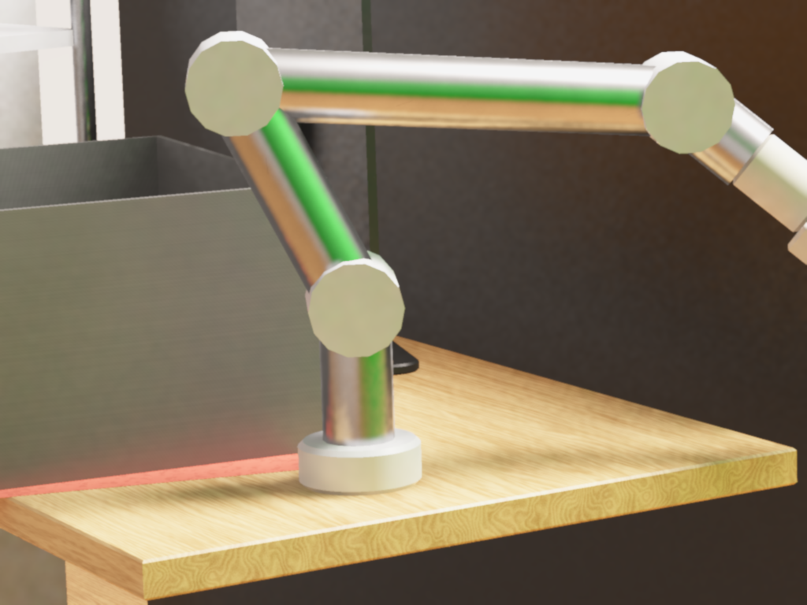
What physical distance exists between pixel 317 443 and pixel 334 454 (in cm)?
3.4

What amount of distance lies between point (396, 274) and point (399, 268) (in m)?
0.01

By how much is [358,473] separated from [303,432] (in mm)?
165

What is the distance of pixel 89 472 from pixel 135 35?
139.9 centimetres

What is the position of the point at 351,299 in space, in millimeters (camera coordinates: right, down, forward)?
(-40, -2, 2295)

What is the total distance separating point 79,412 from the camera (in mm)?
2389

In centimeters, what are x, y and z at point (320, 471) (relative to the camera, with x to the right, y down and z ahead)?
(-6.4, 12.9, 232.0)

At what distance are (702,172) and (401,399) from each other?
0.34 m

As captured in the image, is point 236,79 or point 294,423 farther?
point 294,423

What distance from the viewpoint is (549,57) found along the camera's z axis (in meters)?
2.91

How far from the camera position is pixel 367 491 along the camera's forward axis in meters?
2.31

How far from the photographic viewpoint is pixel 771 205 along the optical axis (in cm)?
236.9

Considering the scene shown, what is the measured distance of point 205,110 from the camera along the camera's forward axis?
7.427 ft

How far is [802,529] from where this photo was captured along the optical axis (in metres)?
2.65

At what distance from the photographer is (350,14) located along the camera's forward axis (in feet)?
8.42

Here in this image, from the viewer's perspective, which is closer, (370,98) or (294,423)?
(370,98)

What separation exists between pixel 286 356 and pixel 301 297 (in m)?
0.05

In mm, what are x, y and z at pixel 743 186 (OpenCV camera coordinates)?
(266, -91, 2374)

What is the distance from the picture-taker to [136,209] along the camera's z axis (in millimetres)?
2382

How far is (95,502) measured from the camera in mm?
2321
